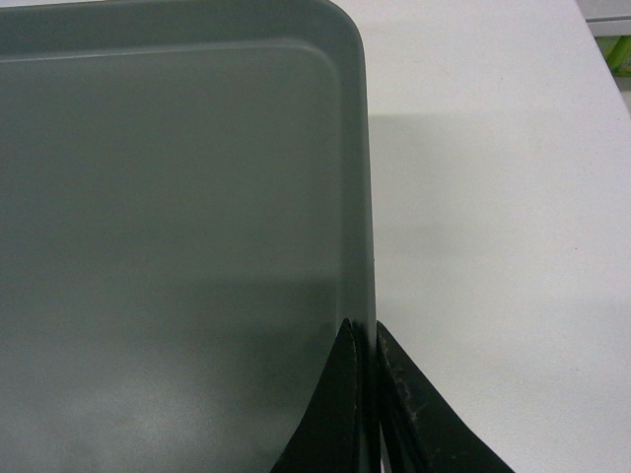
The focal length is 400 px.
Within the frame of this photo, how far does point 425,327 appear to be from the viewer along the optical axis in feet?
0.61

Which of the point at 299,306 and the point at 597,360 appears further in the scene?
the point at 597,360

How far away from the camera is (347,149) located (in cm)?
13.2

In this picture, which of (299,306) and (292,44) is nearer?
(299,306)

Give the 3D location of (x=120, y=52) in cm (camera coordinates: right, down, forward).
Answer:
(-8.4, -8.0, 16.4)

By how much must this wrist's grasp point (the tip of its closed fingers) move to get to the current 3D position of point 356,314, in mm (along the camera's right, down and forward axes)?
(0, -4, 0)

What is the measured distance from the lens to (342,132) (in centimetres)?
13.8

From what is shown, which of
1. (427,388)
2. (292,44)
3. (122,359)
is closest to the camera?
(427,388)

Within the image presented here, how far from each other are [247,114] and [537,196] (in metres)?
0.16

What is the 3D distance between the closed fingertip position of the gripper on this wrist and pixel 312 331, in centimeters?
1.5

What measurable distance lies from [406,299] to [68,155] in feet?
0.51

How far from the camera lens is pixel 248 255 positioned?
0.393ft

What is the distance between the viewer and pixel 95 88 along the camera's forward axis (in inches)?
6.22

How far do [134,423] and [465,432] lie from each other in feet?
0.27

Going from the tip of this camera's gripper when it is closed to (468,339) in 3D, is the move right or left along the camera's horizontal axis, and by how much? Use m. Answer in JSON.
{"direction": "right", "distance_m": 0.058}

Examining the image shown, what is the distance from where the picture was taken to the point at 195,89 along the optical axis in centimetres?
15.2

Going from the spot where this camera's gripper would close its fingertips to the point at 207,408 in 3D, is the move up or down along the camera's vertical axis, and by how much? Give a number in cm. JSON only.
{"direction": "down", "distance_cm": 2.0}

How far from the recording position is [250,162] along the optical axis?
13.6cm

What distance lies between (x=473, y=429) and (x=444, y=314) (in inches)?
2.10

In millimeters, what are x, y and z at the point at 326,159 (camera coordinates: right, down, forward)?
(1, -29, 135)

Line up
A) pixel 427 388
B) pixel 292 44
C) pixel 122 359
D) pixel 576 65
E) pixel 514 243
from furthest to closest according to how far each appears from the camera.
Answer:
pixel 576 65 → pixel 514 243 → pixel 292 44 → pixel 122 359 → pixel 427 388

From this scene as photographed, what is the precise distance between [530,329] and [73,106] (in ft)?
0.71

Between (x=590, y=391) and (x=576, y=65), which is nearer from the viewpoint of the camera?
(x=590, y=391)

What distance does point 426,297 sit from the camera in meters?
0.19

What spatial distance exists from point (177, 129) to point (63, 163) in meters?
0.04

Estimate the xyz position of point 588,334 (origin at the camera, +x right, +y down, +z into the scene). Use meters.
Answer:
(0.121, 0.042, 0.179)

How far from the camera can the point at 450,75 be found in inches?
10.12
